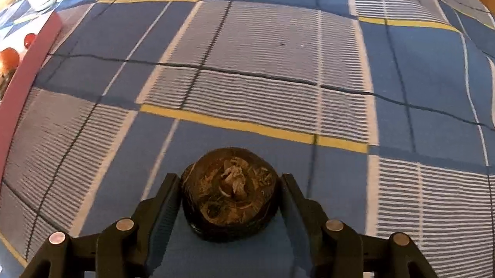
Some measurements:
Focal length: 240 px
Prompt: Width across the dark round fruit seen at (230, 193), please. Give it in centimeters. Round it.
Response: 4 cm

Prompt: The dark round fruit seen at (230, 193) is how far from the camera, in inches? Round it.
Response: 4 in

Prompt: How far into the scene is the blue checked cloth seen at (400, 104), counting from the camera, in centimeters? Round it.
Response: 15 cm

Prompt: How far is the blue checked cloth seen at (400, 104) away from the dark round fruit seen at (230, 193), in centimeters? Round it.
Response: 15 cm

